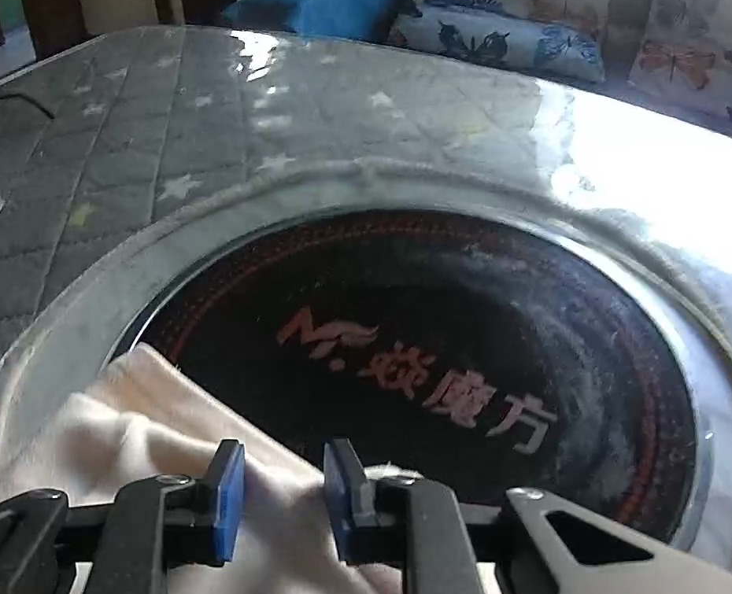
What's the depth to the surface at (x=365, y=5) (millimeters)? Leave out the unit. Answer: 1484
Which of these two is further from the camera: the surface at (x=4, y=8), the surface at (x=626, y=459)? Answer: surface at (x=4, y=8)
Figure out whether the surface at (x=286, y=300) or the surface at (x=126, y=189) is nearer the camera. Answer: surface at (x=286, y=300)
Less than 400 mm from the camera: is that where the surface at (x=635, y=371) is? Reply YES or NO. Answer: YES.
